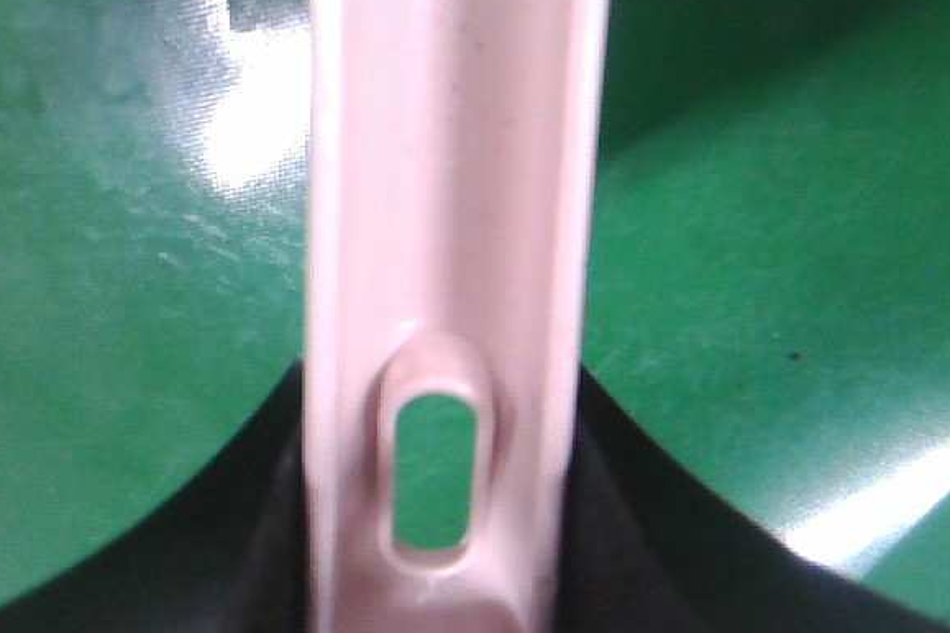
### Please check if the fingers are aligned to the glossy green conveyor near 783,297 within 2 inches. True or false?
false

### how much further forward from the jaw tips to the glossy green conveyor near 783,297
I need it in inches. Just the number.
2.5

